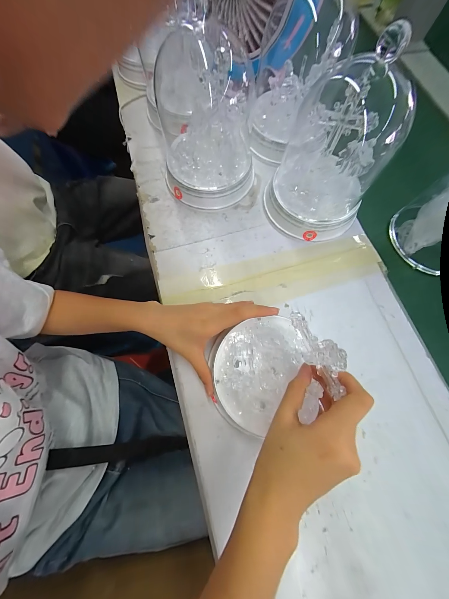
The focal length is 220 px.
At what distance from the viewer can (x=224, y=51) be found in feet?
0.818

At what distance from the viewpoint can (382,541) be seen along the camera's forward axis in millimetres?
246

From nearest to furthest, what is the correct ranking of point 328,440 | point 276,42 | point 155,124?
point 328,440, point 276,42, point 155,124

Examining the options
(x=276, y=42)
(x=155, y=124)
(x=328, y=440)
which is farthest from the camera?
(x=155, y=124)

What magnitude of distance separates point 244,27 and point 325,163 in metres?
0.315

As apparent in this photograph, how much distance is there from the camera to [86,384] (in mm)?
400

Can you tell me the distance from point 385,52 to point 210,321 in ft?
0.935

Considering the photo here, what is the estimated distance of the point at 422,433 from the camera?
27.5cm

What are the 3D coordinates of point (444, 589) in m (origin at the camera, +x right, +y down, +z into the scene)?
(0.231, 0.304, 0.231)

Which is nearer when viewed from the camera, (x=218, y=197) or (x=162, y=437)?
(x=218, y=197)

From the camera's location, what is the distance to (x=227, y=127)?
0.327 m

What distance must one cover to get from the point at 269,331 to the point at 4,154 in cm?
52.1

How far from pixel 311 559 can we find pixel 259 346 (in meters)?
0.231

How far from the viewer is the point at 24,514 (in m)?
0.240

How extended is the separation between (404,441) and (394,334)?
0.135 metres

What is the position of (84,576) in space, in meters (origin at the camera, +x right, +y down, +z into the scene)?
(-0.226, 0.448, 0.357)

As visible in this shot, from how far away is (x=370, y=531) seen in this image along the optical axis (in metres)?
0.248

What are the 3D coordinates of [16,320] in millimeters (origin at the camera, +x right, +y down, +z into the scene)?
(-252, 25, 266)

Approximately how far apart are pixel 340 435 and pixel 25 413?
30.9 cm

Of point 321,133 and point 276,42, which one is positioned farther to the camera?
point 276,42

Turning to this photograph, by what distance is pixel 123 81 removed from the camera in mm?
463

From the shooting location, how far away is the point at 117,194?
1.985ft

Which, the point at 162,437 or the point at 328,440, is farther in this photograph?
the point at 162,437
